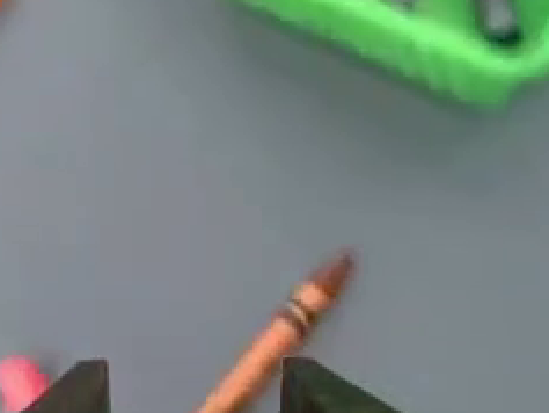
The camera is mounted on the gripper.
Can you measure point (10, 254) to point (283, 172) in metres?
about 0.091 meters

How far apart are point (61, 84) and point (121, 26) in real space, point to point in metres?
about 0.027 meters

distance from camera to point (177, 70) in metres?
about 0.236 meters

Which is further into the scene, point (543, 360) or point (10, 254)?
point (10, 254)

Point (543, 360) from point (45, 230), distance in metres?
about 0.145 meters

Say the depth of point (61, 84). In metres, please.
about 0.244 meters

